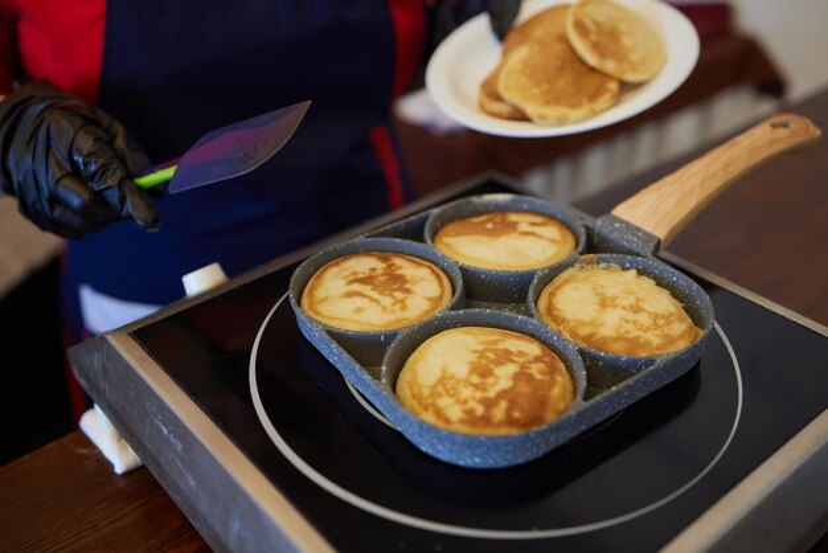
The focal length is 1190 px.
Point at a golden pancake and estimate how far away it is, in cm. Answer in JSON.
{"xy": [484, 381], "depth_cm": 60.7}
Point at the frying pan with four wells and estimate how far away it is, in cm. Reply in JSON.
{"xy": [597, 245], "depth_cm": 71.9}
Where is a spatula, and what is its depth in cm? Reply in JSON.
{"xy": [228, 151], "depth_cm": 66.0}
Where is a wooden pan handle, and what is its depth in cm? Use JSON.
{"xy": [713, 175], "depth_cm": 73.3}
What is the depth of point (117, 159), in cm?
72.7
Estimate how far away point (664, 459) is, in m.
0.588
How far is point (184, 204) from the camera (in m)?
0.852
